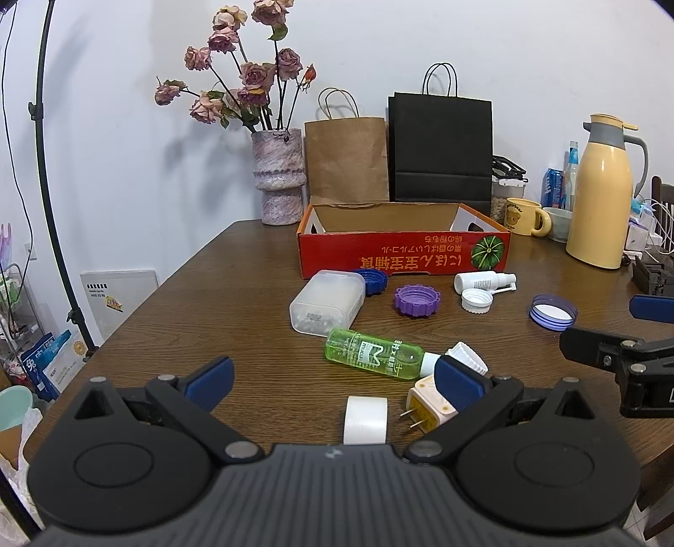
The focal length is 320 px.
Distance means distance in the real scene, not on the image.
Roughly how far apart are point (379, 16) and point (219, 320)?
0.857 meters

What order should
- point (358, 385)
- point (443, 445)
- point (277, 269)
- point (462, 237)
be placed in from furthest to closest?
point (277, 269) → point (462, 237) → point (358, 385) → point (443, 445)

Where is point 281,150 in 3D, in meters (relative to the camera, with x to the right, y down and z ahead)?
(-0.126, -0.308, 0.693)

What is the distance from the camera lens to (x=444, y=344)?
1.024 ft

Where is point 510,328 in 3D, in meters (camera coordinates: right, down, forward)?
(0.207, 0.056, 0.328)

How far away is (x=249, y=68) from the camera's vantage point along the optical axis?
53.1cm

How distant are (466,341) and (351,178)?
56.4cm

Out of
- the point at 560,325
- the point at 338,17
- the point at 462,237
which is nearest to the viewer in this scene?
the point at 560,325

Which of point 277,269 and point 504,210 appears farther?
point 504,210

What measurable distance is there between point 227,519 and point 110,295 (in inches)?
51.54

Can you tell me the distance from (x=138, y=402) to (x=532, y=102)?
3.506ft

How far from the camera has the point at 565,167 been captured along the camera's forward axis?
0.767 meters

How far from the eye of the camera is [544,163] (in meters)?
0.772

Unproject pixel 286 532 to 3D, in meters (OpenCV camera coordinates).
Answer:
(-0.008, 0.039, 0.037)

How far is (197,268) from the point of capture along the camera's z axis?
21.14 inches

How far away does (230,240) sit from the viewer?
27.44 inches

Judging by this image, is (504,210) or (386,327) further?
(504,210)

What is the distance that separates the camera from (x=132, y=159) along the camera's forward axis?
81.3 cm

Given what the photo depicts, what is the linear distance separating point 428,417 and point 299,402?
0.356ft

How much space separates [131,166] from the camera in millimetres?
824

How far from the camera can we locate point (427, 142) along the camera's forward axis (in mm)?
682

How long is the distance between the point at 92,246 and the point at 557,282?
1.410 meters

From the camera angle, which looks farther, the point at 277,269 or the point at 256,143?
the point at 256,143
